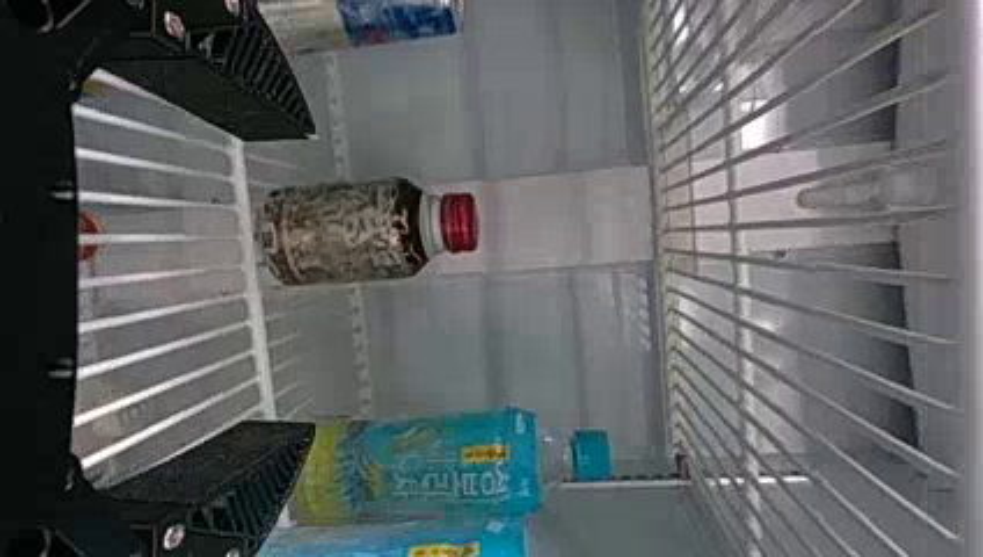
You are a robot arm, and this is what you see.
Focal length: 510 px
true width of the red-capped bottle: 58 millimeters.
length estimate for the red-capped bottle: 132 millimeters.
